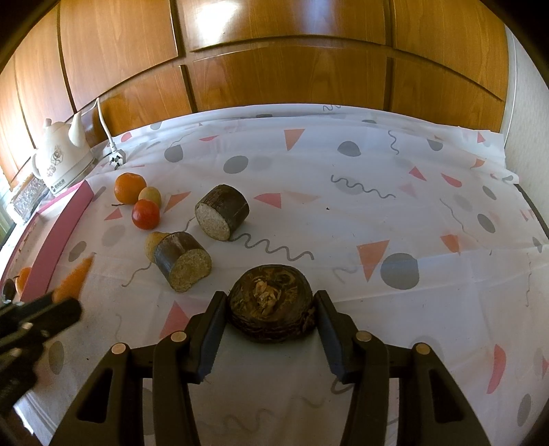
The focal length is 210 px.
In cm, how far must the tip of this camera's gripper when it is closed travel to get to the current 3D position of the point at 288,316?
3.4

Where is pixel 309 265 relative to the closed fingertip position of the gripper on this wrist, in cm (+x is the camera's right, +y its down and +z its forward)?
(2.5, -1.9, 0.7)

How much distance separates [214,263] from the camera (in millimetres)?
145

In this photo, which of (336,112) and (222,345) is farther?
(336,112)

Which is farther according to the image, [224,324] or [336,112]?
[336,112]

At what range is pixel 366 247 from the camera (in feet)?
0.461

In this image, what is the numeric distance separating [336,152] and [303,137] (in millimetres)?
43

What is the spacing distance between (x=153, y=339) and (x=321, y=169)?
0.213 m

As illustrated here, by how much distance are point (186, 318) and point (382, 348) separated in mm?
107

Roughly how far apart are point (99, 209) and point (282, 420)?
29.2cm

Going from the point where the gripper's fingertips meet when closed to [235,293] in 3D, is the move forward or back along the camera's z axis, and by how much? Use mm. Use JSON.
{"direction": "back", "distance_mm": 21}

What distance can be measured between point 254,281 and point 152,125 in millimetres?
416

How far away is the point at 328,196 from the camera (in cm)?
18.3

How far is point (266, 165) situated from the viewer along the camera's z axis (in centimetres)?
22.3

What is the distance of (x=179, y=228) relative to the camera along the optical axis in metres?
0.173

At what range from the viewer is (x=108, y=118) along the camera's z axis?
0.346m

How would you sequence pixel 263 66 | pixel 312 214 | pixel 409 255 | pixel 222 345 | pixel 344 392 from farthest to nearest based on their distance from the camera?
1. pixel 263 66
2. pixel 312 214
3. pixel 409 255
4. pixel 222 345
5. pixel 344 392

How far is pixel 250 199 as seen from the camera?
0.620 feet

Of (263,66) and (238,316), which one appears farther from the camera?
(263,66)

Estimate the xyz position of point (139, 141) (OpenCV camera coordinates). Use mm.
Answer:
(-281, -212, 359)

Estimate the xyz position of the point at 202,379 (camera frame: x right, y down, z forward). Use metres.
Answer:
(-0.025, 0.051, 0.063)

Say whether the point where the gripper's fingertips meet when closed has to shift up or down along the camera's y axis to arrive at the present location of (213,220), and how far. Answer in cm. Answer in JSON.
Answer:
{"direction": "up", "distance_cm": 5.0}

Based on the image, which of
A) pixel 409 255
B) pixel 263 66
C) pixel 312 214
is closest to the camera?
pixel 409 255

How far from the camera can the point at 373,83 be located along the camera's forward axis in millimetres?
278

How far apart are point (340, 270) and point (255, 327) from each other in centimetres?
6.8

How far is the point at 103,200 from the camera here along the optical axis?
0.724 ft

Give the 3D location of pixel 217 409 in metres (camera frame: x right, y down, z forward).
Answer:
(-0.026, 0.086, 0.079)
